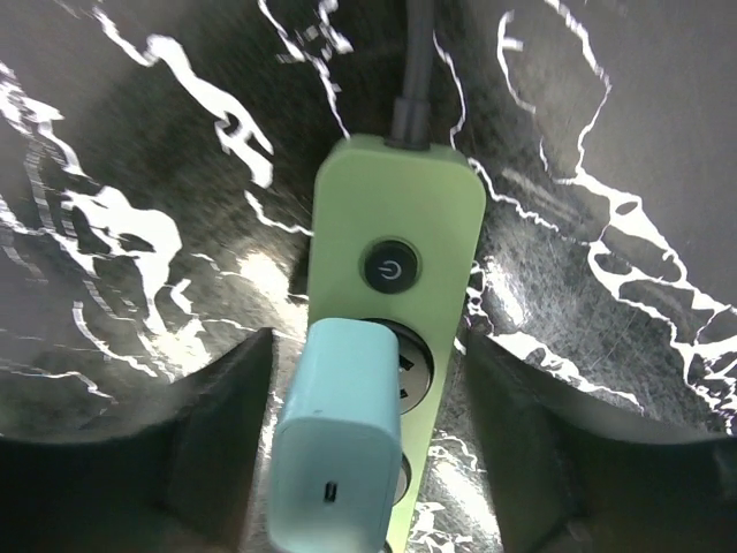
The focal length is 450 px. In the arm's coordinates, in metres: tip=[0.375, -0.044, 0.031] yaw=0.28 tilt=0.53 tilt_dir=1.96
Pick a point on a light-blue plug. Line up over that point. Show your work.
Light-blue plug: at (336, 446)
Spot straight below the gripper: (367, 340)
Error right in the picture ≈ -0.001 m
Error up in the picture ≈ 0.007 m (measured in the arm's xy plane; from this camera angle, the point appears below the landing spot)
Picture right, in the arm's axes = (cos(yaw), sin(yaw)) = (cos(0.28), sin(0.28)) = (0.961, 0.276)
Picture up, in the arm's axes = (-sin(yaw), cos(yaw)) = (-0.276, 0.961)
Move = error right * picture right + error up * picture up = -0.001 * (0.961, 0.276) + 0.007 * (-0.276, 0.961) = (-0.003, 0.006) m
New position = tip + move = (0.375, -0.044) + (-0.003, 0.006) = (0.372, -0.038) m
Length of the move = sqrt((-0.003)^2 + 0.006^2) = 0.007 m
Lined up to begin with (within 0.02 m)? 0.007 < 0.02, so yes
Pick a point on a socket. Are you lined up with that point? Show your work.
Socket: at (397, 213)
Spot straight below the gripper: (367, 340)
Error right in the picture ≈ 0.010 m
Error up in the picture ≈ 0.044 m
Picture right, in the arm's axes = (cos(yaw), sin(yaw)) = (cos(0.28), sin(0.28)) = (0.961, 0.276)
Picture up, in the arm's axes = (-sin(yaw), cos(yaw)) = (-0.276, 0.961)
Move = error right * picture right + error up * picture up = 0.010 * (0.961, 0.276) + 0.044 * (-0.276, 0.961) = (-0.003, 0.045) m
New position = tip + move = (0.375, -0.044) + (-0.003, 0.045) = (0.372, 0.001) m
Length of the move = sqrt((-0.003)^2 + 0.045^2) = 0.045 m
Lined up (within 0.02 m)? 0.045 >= 0.02, so no
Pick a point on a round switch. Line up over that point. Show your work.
Round switch: at (389, 264)
Spot straight below the gripper: (367, 340)
Error right in the picture ≈ 0.008 m
Error up in the picture ≈ 0.030 m
Picture right, in the arm's axes = (cos(yaw), sin(yaw)) = (cos(0.28), sin(0.28)) = (0.961, 0.276)
Picture up, in the arm's axes = (-sin(yaw), cos(yaw)) = (-0.276, 0.961)
Move = error right * picture right + error up * picture up = 0.008 * (0.961, 0.276) + 0.030 * (-0.276, 0.961) = (-0.001, 0.031) m
New position = tip + move = (0.375, -0.044) + (-0.001, 0.031) = (0.374, -0.013) m
Length of the move = sqrt((-0.001)^2 + 0.031^2) = 0.031 m
Lined up to begin with (within 0.02 m)? 0.031 >= 0.02, so no
